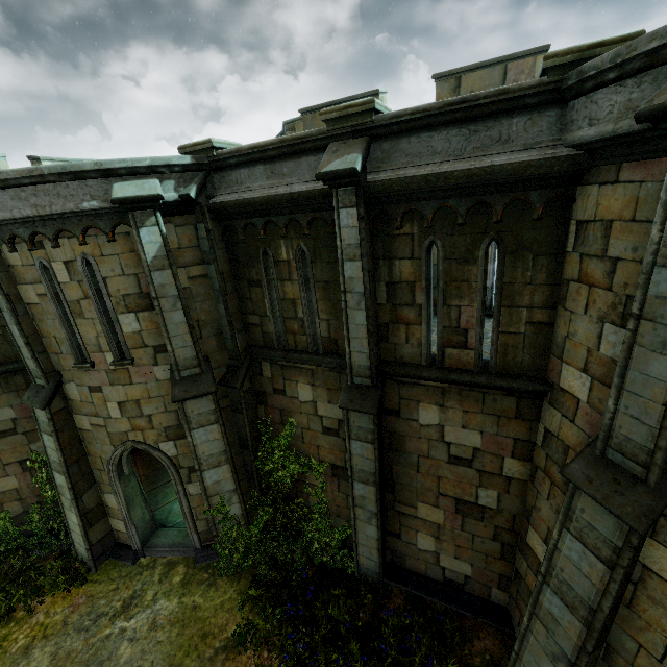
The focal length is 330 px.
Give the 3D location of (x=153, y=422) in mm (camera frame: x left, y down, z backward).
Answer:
(4612, 2286, -8555)

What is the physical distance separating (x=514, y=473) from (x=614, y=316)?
376 centimetres

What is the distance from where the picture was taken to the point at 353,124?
543 centimetres

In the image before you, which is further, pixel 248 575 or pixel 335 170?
pixel 248 575

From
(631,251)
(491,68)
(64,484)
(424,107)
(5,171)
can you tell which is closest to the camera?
(631,251)

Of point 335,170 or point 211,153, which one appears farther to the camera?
point 211,153

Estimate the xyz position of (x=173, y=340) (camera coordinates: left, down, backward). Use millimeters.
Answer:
(3716, 157, -7746)

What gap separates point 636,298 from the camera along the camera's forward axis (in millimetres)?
3729

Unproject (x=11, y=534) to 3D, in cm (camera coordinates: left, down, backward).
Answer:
(991, 618, -1028)

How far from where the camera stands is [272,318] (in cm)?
811

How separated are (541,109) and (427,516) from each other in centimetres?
806

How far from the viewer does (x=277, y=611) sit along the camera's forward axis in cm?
793

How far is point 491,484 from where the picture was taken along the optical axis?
22.6ft

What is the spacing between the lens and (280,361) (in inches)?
329

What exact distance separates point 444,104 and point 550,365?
4.50 metres

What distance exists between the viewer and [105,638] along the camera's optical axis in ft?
26.6

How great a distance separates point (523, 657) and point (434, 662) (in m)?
1.87

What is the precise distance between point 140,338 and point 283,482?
530 centimetres

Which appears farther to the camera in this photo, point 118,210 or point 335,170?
point 118,210

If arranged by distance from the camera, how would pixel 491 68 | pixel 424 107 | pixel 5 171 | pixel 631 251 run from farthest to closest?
pixel 491 68 > pixel 5 171 > pixel 424 107 > pixel 631 251

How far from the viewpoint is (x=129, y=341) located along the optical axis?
7.85 m

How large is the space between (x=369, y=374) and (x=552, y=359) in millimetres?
3278

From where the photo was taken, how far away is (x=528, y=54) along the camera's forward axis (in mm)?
6988
